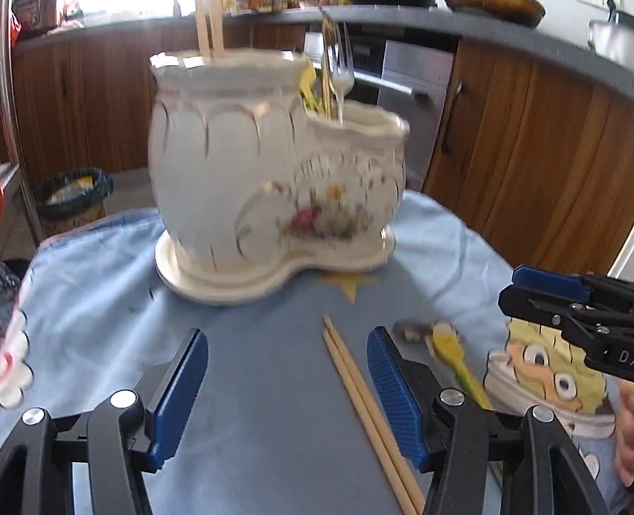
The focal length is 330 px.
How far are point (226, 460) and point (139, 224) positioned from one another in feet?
0.686

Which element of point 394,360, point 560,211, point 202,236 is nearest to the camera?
point 394,360

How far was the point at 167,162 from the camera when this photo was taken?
144 mm

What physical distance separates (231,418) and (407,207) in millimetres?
286

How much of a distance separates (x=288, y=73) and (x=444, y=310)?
198 millimetres

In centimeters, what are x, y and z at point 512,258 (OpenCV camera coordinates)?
(37.0, 0.1, 53.4)

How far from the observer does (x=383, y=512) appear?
0.384 feet

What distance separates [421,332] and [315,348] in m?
0.077

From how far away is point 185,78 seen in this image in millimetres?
122

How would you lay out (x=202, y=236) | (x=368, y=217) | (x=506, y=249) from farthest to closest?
(x=506, y=249) → (x=368, y=217) → (x=202, y=236)

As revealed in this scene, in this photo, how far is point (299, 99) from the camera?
0.158 metres

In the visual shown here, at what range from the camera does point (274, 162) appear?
153mm

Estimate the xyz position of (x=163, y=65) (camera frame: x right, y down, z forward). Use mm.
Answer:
(-69, -90, 120)

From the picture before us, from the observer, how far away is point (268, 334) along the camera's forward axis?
0.196 meters

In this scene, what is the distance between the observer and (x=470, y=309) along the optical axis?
243 millimetres

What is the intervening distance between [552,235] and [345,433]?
51.0 centimetres

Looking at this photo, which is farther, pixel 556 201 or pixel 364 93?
pixel 364 93

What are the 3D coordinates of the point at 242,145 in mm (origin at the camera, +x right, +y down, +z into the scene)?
(-33, -52, 141)

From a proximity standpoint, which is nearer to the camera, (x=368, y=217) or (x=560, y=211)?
(x=368, y=217)

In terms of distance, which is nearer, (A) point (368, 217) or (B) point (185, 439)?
(B) point (185, 439)

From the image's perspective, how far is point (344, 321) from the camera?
21.6cm

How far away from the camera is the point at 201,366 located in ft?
0.347

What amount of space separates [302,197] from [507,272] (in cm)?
23.5
